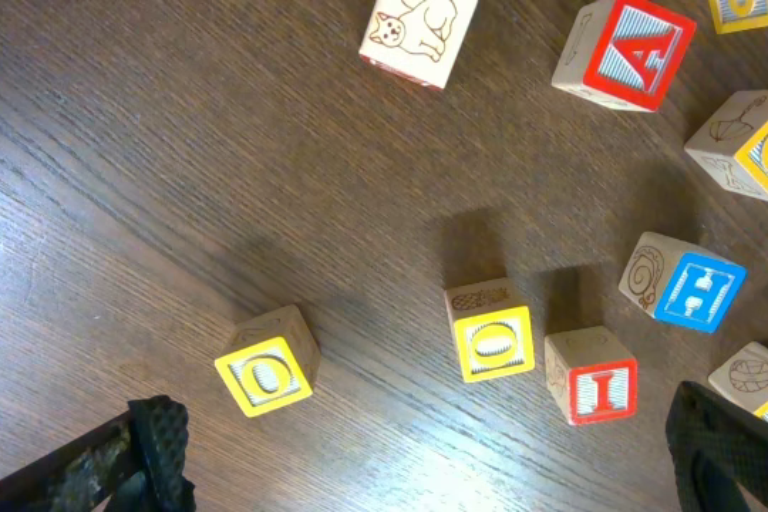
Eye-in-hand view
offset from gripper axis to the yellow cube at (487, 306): right by 3.1 centimetres; down by 2.8 centimetres
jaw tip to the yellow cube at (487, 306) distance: 9.9 centimetres
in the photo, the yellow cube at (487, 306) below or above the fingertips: above
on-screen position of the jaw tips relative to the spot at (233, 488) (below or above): above
